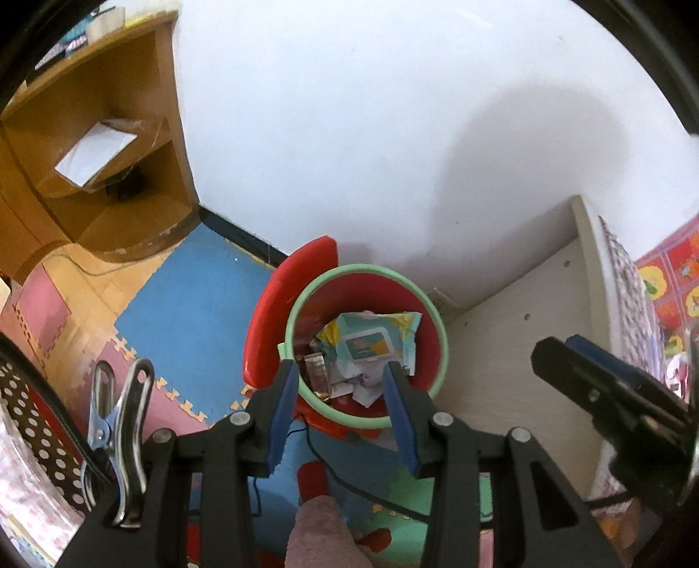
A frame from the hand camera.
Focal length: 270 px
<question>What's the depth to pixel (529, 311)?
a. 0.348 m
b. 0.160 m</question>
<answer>a. 0.348 m</answer>
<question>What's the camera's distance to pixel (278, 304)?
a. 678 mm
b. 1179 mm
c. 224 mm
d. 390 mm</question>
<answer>d. 390 mm</answer>
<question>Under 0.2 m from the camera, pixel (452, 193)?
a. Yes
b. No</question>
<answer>b. No</answer>
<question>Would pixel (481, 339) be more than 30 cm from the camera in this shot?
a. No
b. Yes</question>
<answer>b. Yes</answer>
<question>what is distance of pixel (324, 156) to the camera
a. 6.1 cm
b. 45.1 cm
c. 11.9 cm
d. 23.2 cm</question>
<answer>b. 45.1 cm</answer>
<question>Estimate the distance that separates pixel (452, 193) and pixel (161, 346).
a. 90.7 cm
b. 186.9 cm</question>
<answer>a. 90.7 cm</answer>
